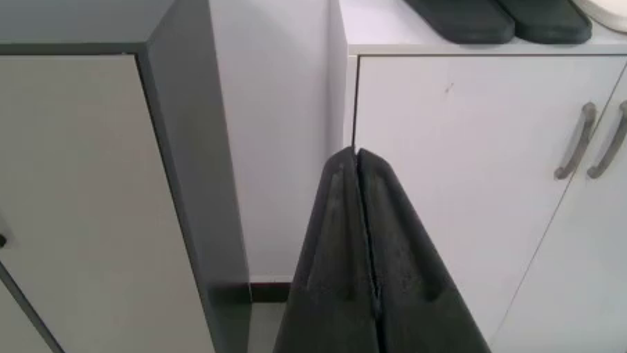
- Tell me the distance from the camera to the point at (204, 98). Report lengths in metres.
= 0.538
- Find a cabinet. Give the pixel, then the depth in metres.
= (543, 191), 0.446m
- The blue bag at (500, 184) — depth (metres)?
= No blue bag in this image
